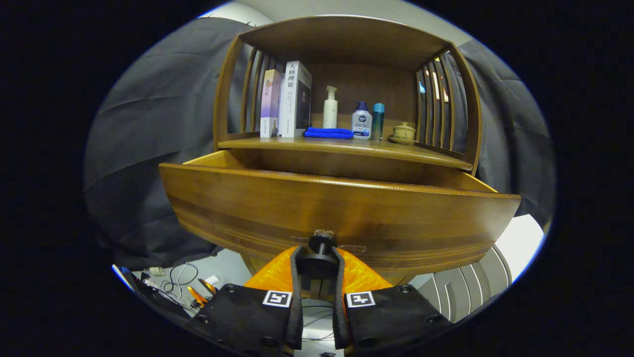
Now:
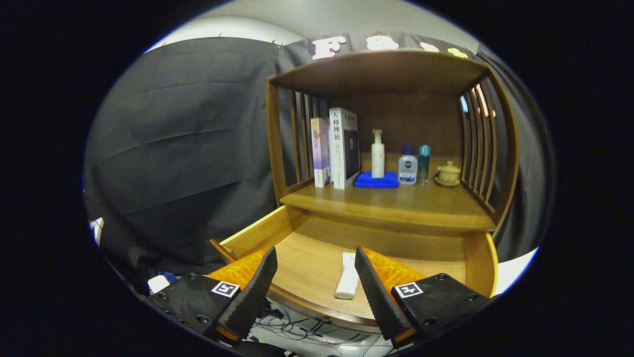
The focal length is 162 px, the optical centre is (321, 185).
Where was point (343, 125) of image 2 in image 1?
[299, 76]
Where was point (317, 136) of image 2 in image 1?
[270, 84]
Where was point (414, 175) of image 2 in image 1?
[369, 130]
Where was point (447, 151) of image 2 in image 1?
[400, 116]
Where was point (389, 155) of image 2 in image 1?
[341, 115]
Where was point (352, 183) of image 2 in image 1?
[302, 133]
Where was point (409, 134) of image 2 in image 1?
[362, 98]
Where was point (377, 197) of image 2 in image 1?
[331, 141]
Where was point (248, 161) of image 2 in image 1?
[190, 130]
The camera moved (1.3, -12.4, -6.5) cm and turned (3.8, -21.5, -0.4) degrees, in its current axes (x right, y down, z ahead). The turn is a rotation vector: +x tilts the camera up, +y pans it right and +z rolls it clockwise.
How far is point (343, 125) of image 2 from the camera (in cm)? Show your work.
Same point in image 1: (299, 76)
Lens distortion: too large to triangulate
Estimated depth ≈ 43.6 cm
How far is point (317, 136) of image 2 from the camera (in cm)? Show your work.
Same point in image 1: (270, 84)
Lens distortion: too large to triangulate
Estimated depth ≈ 46.0 cm
